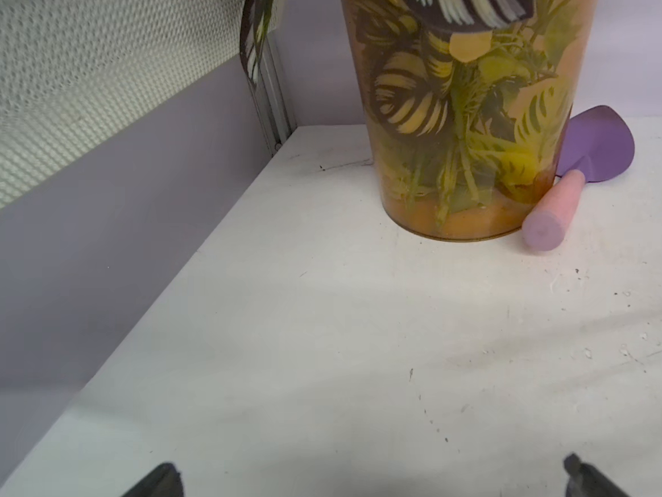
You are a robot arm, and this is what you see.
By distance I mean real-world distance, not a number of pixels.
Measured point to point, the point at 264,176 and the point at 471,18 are 0.337 m apart.
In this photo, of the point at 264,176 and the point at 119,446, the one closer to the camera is the point at 119,446.
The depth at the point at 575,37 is 0.208 m.
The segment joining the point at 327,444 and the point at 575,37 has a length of 0.252 m.
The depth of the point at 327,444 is 0.195 m.
